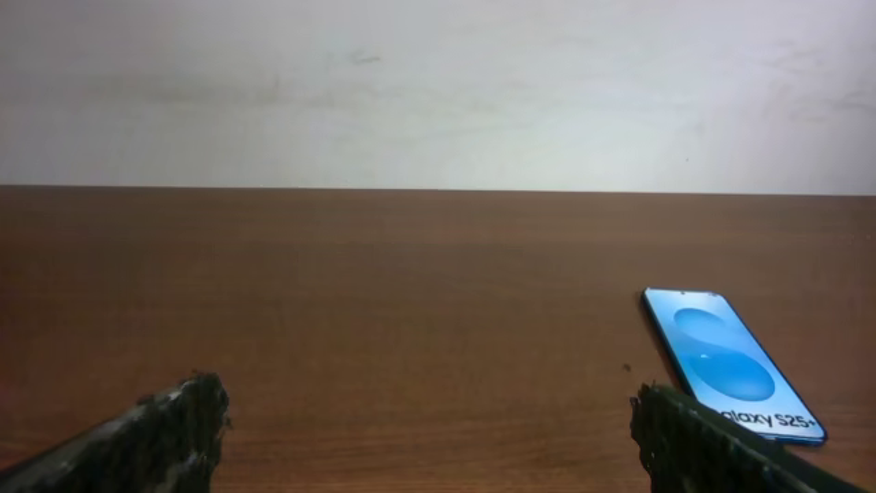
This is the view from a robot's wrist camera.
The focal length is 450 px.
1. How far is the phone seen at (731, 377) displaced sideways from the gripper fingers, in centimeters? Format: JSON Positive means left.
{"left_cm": -21.8}
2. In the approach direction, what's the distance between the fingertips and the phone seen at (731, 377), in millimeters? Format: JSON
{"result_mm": 182}
